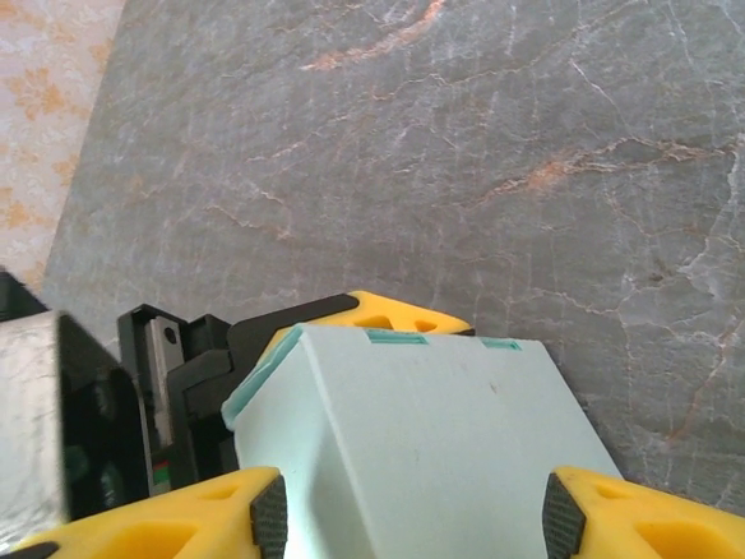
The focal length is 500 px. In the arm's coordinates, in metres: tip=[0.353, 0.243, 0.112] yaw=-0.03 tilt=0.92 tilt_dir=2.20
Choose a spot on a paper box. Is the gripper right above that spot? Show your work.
Paper box: at (421, 409)
Spot straight below the gripper: (469, 480)
Offset right in the image ≈ -0.012 m
Offset up in the image ≈ 0.015 m
Image right, in the arm's axes = (cos(yaw), sin(yaw)) = (cos(-0.03), sin(-0.03)) = (1.000, -0.030)
Image up, in the arm's axes = (-sin(yaw), cos(yaw)) = (0.030, 1.000)
Move = offset right · image right + offset up · image up = -0.012 · (1.000, -0.030) + 0.015 · (0.030, 1.000) = (-0.012, 0.015) m
Target = tip + move = (0.353, 0.243) + (-0.012, 0.015) = (0.341, 0.258) m
Distance to move = √((-0.012)² + 0.015²) = 0.019 m
Lined up (within 0.02 m)? 0.019 < 0.02, so yes
